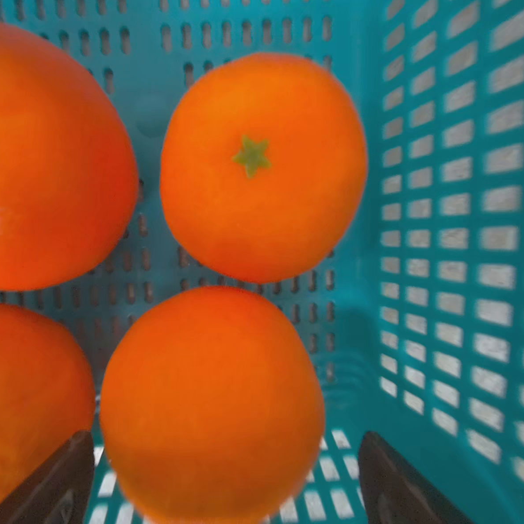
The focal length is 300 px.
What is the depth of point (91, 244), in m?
0.107
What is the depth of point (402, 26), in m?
0.128
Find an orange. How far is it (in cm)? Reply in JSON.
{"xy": [264, 176], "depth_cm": 9.1}
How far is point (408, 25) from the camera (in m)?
0.125
